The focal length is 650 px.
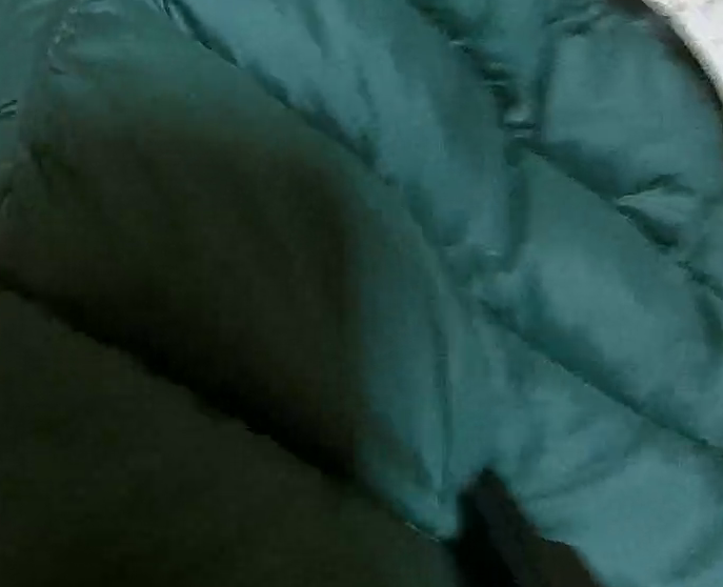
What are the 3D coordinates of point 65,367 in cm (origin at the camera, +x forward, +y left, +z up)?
(7.0, 3.4, -0.9)

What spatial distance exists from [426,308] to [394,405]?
0.016 m

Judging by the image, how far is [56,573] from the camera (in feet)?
0.198

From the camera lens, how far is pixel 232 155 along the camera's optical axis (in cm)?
8.1

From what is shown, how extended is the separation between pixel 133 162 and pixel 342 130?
32 mm

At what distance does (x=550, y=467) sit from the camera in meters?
0.120

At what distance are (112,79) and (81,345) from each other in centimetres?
3.5

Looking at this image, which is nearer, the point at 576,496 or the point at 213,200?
the point at 213,200

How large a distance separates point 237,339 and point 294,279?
0.011 meters

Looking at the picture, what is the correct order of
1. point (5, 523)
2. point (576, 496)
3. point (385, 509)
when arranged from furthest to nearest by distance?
point (576, 496) → point (385, 509) → point (5, 523)

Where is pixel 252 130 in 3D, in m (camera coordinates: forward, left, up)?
(0.083, 0.014, 0.022)

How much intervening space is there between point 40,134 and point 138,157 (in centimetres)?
1.5

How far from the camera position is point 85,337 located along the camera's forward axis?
0.073 m

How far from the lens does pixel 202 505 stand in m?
0.069

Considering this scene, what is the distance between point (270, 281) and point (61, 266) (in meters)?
0.026

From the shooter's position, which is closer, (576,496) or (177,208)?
(177,208)

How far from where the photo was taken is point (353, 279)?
86 millimetres

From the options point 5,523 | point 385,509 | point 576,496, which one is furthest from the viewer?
point 576,496

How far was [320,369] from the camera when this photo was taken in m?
0.082

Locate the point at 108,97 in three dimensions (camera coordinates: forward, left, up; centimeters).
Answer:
(7.7, 3.2, 2.6)

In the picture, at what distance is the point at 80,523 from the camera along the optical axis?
6.3 centimetres

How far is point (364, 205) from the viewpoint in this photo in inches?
3.54
